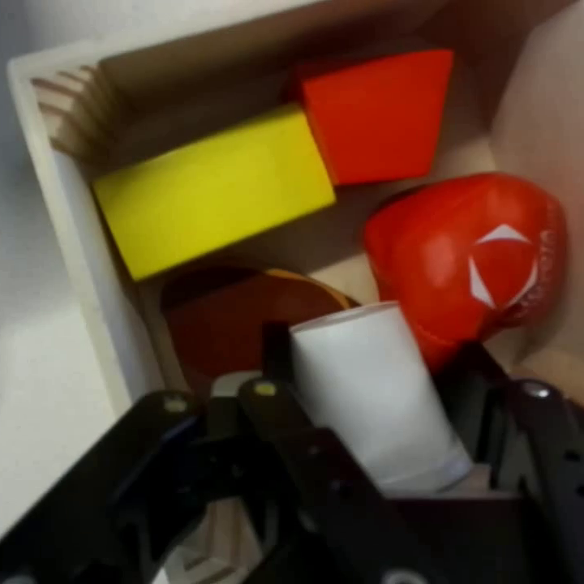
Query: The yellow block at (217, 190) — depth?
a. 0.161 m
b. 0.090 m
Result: a
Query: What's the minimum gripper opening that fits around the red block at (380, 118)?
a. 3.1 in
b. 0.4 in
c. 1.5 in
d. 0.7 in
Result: c
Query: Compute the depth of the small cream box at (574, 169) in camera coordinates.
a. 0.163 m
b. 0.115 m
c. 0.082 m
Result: a
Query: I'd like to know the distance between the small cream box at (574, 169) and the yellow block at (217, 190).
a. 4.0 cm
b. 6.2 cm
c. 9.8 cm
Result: c
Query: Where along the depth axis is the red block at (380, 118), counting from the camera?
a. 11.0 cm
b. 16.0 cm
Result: b
